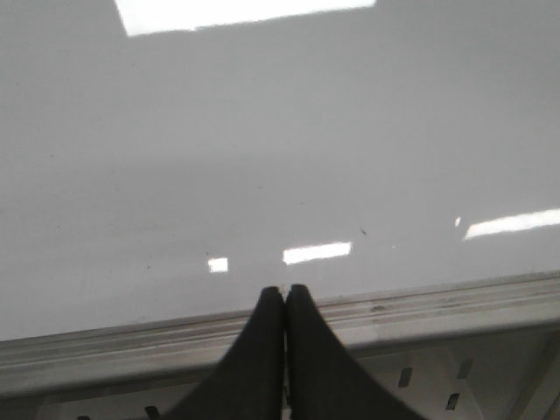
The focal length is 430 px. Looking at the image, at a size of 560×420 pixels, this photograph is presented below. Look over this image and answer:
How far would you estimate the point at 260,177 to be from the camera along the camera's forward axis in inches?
6.83

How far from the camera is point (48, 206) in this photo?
0.166m

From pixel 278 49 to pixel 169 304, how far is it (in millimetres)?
112

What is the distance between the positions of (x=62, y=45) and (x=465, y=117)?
16.5 centimetres

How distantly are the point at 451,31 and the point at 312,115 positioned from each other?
0.228 ft

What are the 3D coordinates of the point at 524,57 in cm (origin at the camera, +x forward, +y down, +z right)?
(18.4, -6.1, 10.2)

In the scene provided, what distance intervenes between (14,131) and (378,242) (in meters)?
0.150

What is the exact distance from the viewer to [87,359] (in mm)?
160

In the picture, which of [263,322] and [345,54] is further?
[345,54]

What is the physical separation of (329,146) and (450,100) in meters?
0.055

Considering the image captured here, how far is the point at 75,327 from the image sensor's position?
0.540ft

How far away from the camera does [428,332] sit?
170 millimetres

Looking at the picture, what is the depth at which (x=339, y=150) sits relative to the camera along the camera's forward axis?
0.177 metres

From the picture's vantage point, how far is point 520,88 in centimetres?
18.3

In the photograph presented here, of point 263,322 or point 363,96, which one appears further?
point 363,96

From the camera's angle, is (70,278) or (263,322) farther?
(70,278)

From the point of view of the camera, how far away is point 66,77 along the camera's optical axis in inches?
6.66

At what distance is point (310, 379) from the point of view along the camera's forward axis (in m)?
0.071

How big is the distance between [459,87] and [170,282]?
144 millimetres

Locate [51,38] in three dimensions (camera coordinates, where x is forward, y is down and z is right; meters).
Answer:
(0.169, -0.064, -0.091)

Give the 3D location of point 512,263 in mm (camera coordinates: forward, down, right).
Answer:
(180, 26, 95)
